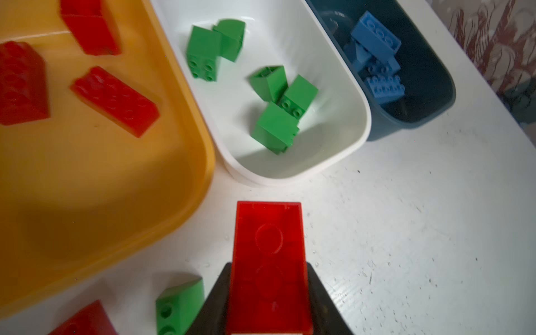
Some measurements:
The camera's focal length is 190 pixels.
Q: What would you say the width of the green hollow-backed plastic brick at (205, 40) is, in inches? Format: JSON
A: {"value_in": 1.3}
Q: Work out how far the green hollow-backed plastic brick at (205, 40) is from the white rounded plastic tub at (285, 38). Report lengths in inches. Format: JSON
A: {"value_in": 4.5}
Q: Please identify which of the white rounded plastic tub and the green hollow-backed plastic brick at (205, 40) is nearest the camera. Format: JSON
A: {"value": "green hollow-backed plastic brick"}
